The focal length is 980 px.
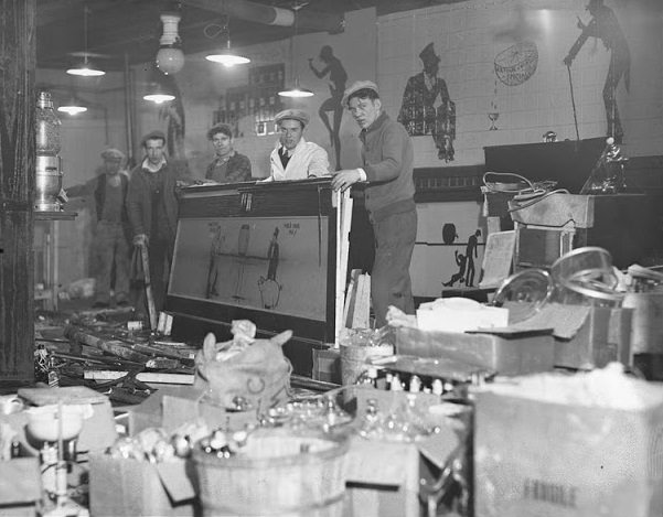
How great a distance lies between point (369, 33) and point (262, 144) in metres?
3.15

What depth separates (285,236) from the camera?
9195 millimetres

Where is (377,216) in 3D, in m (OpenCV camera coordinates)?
(0.43, -0.39, 9.12)

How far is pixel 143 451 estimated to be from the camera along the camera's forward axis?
4637 millimetres

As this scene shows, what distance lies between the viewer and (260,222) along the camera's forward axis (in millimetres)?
9672

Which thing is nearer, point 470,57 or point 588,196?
point 588,196

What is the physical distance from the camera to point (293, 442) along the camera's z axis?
445 cm

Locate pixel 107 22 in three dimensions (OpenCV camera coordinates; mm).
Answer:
(-3960, -4174, 17375)

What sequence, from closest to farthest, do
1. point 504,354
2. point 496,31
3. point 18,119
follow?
point 504,354 → point 18,119 → point 496,31

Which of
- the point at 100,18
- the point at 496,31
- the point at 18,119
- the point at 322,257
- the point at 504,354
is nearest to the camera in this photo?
the point at 504,354

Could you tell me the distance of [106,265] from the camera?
1661cm

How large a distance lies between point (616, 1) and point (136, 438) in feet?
28.6

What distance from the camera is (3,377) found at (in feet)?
23.2

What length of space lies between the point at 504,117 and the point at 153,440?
9060 mm

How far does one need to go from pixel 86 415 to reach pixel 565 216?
229 inches

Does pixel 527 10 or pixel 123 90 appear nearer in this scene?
pixel 527 10

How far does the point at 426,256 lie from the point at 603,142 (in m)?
3.86

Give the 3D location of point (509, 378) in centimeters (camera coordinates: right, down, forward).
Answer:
(83, 56, 461)

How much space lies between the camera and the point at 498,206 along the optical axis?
10.8 metres

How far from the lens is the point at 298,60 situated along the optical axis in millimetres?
15867

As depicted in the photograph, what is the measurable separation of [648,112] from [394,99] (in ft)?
13.6

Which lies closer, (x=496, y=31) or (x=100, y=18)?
(x=496, y=31)

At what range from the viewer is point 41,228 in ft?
58.5
